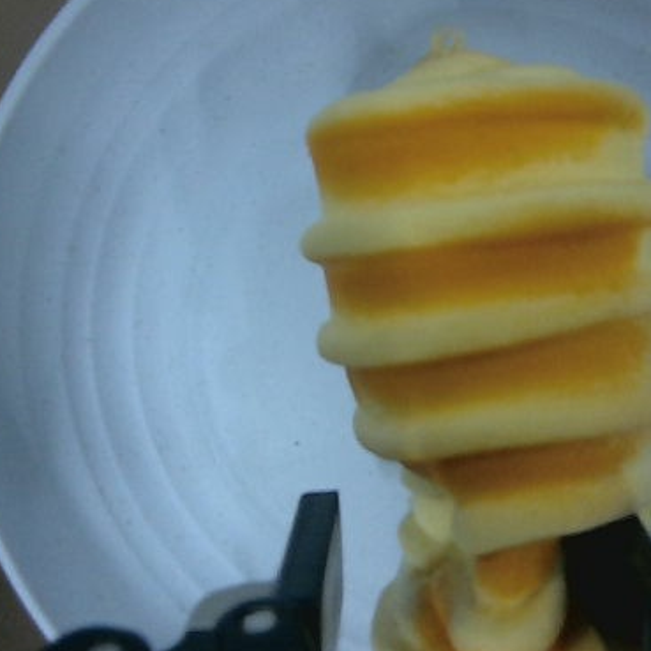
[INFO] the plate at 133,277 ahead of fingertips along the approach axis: 2 centimetres
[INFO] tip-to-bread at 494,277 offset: 0 centimetres to the right / 6 centimetres up / 3 centimetres back
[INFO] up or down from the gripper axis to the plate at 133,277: Up
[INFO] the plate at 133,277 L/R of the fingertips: Left
